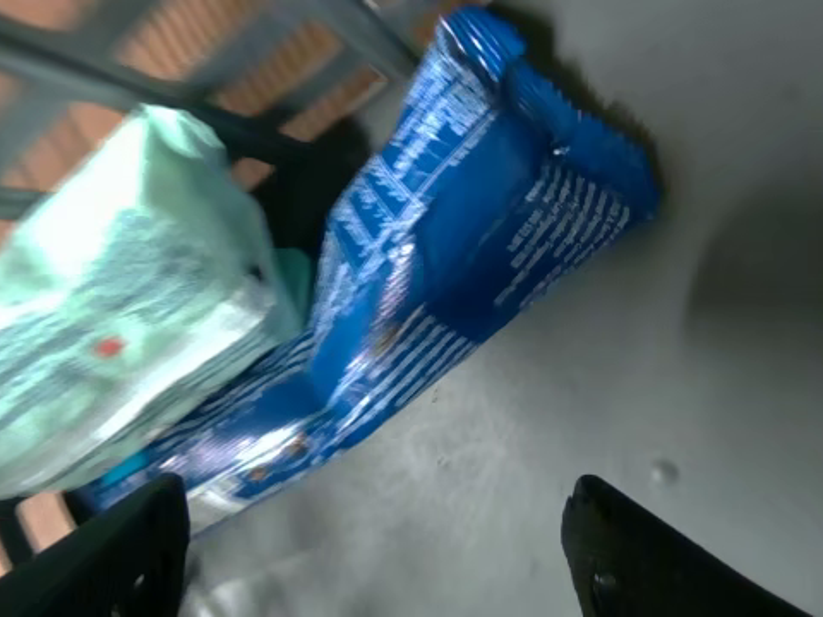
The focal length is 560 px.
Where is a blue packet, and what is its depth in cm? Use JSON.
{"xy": [503, 187], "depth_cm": 11.3}
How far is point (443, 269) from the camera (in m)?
0.117
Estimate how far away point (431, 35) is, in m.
0.121
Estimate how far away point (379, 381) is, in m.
0.129
